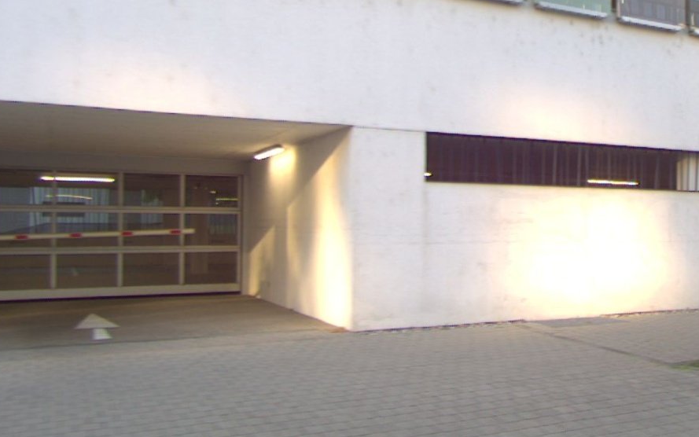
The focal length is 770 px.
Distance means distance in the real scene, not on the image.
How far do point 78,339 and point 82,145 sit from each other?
18.9 feet

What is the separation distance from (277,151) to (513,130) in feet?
13.1

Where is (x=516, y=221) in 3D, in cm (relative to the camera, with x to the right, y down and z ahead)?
(217, 3, 994)

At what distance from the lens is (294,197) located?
1136cm

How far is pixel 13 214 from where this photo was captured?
13.4 meters

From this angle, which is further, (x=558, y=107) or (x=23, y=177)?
(x=23, y=177)

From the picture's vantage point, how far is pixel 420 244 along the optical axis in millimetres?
9496

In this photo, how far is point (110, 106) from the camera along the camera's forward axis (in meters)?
8.83

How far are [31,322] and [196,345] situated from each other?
270cm

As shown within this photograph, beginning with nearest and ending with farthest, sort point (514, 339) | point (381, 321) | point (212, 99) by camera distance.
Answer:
point (514, 339)
point (212, 99)
point (381, 321)

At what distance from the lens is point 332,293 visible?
970 cm

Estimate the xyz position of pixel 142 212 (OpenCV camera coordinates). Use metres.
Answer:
(-3.35, -0.10, 13.97)

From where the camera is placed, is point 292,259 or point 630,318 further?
point 292,259

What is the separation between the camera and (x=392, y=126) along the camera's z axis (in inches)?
369

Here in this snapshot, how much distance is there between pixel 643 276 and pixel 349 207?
178 inches

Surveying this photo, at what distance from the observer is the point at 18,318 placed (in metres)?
10.3

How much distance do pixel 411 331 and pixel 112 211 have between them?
6.69m

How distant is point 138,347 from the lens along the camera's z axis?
318 inches

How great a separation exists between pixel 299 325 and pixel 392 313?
3.57 feet

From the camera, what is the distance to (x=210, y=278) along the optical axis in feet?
47.0

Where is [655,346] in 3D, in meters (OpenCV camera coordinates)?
(3.03, 1.23, 7.31)

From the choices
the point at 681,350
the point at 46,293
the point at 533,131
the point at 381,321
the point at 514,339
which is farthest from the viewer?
the point at 46,293

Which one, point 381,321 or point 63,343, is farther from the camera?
point 381,321
